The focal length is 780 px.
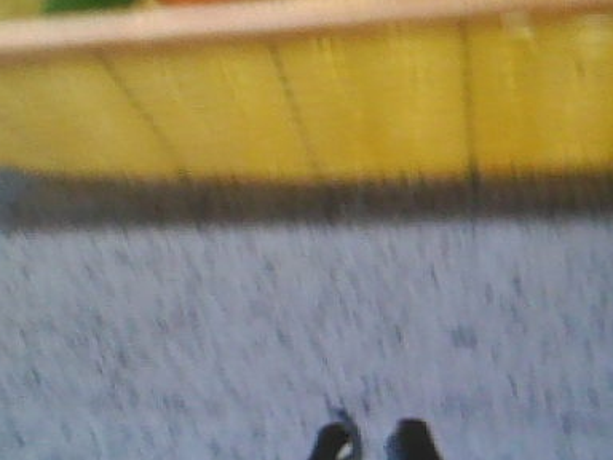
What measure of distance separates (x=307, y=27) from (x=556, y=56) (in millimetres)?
58

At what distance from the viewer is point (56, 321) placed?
21.8cm

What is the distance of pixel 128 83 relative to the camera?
21.1cm

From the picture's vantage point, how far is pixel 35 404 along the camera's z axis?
0.635ft

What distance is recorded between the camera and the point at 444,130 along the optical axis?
0.699 feet

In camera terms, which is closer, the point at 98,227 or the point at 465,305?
the point at 465,305

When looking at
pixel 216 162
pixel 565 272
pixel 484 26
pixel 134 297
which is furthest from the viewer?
pixel 216 162

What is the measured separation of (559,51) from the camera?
7.07 inches

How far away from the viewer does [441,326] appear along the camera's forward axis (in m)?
0.189

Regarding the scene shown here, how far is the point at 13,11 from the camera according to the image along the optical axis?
33.8 cm

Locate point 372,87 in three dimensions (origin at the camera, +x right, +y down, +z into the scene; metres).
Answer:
(0.017, -0.036, 0.200)

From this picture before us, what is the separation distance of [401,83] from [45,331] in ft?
0.377

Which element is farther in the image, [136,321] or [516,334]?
[136,321]

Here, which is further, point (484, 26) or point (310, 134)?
point (310, 134)

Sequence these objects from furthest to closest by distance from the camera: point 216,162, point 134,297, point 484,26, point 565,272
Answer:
1. point 216,162
2. point 134,297
3. point 565,272
4. point 484,26

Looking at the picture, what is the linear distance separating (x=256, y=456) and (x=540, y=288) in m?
0.082

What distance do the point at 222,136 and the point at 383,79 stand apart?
56 mm

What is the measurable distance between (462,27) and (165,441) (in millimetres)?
114

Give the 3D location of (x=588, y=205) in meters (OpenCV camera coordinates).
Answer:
(0.080, -0.007, 0.218)

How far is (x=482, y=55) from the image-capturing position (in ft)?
0.601

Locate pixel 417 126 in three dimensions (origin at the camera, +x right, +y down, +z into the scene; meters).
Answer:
(0.030, -0.028, 0.213)

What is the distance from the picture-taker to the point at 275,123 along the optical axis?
0.220 metres

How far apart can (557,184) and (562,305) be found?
5.4 cm
